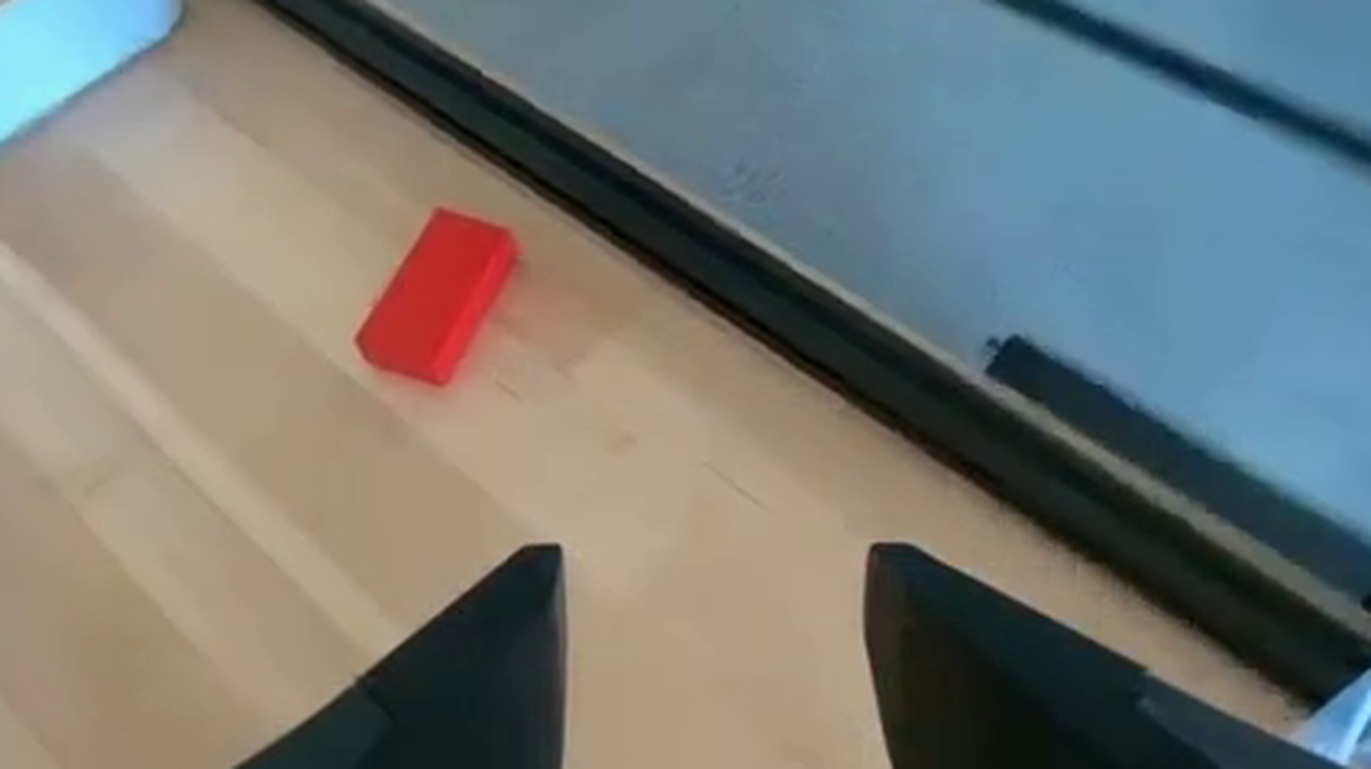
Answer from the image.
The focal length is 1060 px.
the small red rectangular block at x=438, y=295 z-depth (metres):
0.360
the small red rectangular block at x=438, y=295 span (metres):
0.063
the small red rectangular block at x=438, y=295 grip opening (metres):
0.035
